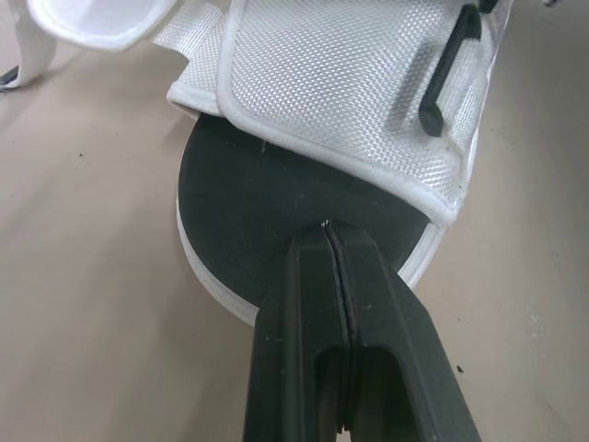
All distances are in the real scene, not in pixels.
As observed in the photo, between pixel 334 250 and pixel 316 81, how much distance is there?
0.049 meters

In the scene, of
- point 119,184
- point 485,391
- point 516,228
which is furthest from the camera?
point 119,184

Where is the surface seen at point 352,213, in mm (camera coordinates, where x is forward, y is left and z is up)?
(95, -15, 2)

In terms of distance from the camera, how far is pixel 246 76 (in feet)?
0.334

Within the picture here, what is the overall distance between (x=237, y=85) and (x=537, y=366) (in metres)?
0.111

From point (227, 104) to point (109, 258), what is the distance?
7.3cm

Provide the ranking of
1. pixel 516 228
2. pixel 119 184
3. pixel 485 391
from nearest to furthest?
pixel 485 391, pixel 516 228, pixel 119 184

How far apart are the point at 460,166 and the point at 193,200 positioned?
7.5 centimetres

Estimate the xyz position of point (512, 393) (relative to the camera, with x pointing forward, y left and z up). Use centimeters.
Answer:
(9.0, -5.4, -4.3)

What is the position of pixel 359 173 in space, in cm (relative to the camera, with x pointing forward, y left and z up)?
(9.1, -1.6, 1.2)

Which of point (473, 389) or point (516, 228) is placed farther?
point (516, 228)

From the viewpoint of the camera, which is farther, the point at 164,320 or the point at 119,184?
the point at 119,184

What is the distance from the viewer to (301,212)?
9.6cm

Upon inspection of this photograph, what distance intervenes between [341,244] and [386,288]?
0.014 metres

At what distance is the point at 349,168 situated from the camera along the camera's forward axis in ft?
0.299

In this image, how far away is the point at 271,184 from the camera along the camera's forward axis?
0.101 m

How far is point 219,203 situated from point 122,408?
0.062m

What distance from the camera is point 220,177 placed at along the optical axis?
10.6 cm

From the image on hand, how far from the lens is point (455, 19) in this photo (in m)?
0.088

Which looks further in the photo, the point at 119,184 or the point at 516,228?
the point at 119,184

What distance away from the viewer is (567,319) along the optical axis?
0.323 ft

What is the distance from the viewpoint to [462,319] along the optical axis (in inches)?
4.02

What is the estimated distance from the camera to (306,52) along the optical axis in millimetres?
97
